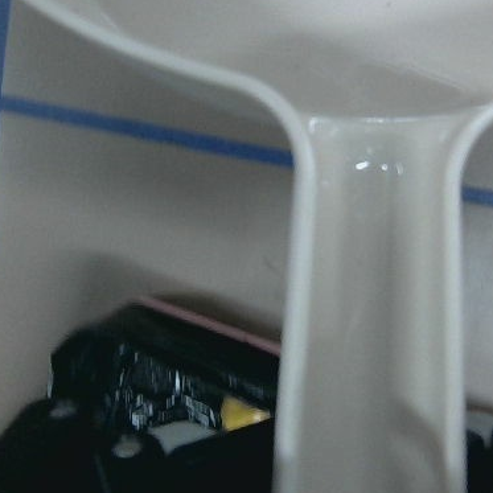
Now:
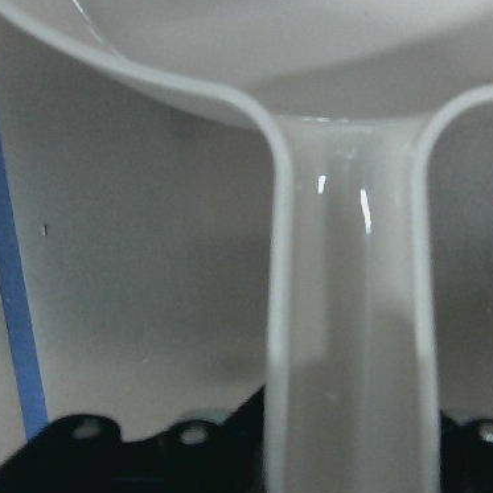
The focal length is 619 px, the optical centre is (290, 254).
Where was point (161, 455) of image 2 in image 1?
on the gripper
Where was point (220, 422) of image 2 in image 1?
on the gripper
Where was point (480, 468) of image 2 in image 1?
on the gripper
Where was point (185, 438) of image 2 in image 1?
on the gripper
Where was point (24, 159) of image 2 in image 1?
out of view
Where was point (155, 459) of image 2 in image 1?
on the gripper
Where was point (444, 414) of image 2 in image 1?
on the gripper
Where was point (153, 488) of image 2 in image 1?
on the gripper
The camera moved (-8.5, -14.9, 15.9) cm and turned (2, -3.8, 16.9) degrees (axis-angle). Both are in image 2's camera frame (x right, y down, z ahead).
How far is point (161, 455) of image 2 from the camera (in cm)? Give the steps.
Match in image 1: it moves with the camera, so can't triangulate
Depth by eye ≈ 10.6 cm
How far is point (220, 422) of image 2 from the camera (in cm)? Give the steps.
Match in image 1: it moves with the camera, so can't triangulate
Depth by eye ≈ 11.9 cm
